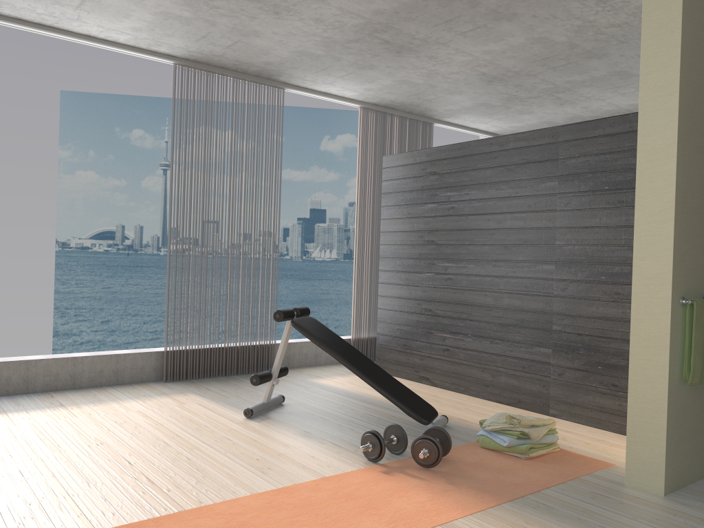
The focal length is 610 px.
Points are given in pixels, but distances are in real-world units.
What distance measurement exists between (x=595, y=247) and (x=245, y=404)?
276 cm

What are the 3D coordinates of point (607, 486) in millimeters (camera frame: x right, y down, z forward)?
(1294, 1127, 3088)

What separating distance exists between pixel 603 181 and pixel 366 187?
282cm

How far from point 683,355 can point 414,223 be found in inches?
116

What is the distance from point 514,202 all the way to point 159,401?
311cm

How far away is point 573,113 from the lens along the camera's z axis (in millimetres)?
6565

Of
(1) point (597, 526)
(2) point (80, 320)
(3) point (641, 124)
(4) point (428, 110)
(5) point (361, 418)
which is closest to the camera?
(1) point (597, 526)

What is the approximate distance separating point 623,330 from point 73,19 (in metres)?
4.42

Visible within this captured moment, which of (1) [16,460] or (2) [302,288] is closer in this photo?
(1) [16,460]

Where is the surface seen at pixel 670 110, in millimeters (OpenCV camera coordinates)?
(1566, -755, 2995)

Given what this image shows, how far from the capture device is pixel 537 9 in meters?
3.96

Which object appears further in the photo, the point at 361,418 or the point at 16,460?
the point at 361,418

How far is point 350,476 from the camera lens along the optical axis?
3.09 m

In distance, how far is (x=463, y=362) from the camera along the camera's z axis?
16.9 ft

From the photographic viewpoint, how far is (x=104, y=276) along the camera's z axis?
3359 centimetres

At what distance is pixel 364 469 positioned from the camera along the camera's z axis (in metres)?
3.22

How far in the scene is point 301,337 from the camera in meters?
35.2

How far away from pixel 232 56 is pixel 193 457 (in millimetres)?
3307

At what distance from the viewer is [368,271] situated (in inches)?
258

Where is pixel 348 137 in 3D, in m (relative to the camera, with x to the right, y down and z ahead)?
(-0.18, -7.36, 35.40)

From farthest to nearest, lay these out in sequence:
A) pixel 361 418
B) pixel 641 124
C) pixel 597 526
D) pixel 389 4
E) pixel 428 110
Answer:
pixel 428 110 → pixel 361 418 → pixel 389 4 → pixel 641 124 → pixel 597 526

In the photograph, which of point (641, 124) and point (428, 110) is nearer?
point (641, 124)

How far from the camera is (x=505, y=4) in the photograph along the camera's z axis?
389cm
